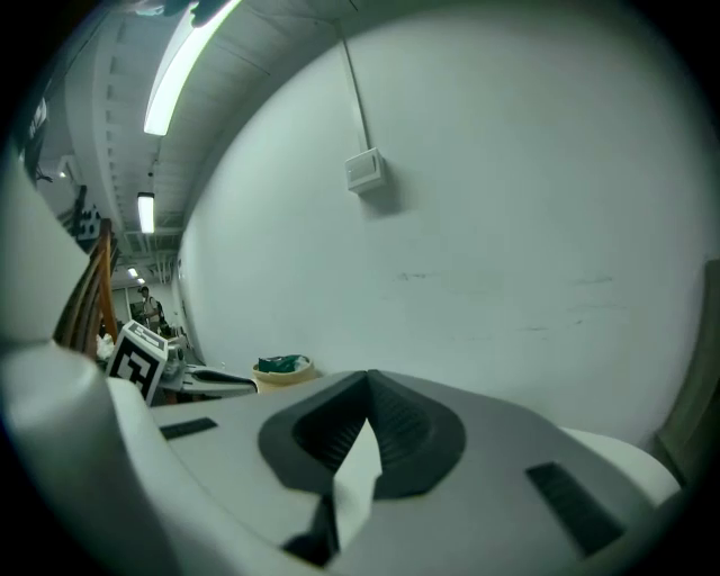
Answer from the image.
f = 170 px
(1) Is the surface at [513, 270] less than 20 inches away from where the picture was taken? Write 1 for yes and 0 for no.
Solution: 1
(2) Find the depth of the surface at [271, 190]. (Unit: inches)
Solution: 23.6 inches.
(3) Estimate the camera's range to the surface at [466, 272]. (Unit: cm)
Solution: 32.1 centimetres.
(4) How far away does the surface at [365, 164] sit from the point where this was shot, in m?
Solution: 0.349 metres.
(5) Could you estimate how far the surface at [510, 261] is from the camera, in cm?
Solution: 27.4 centimetres.
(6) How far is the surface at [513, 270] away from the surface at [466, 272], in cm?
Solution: 9.8 centimetres.
